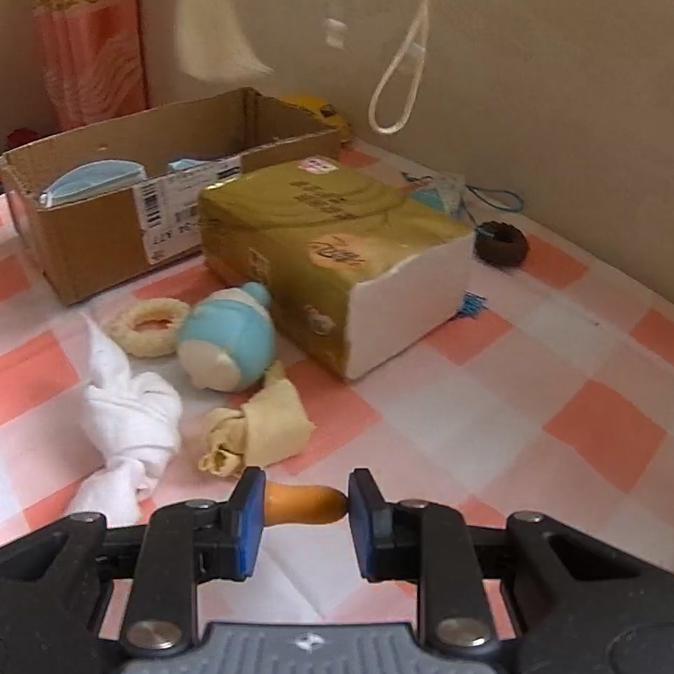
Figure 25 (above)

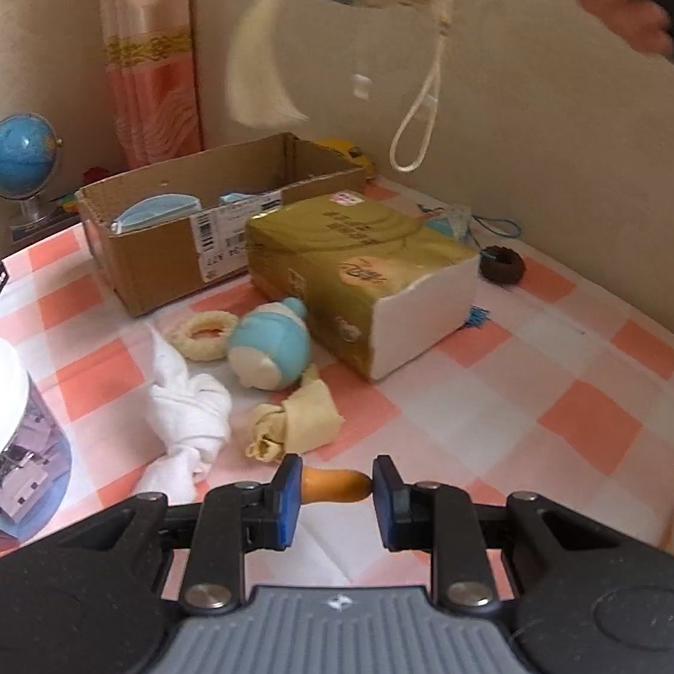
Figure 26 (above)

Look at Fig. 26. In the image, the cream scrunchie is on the left.
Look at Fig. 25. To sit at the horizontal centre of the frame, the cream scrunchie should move right.
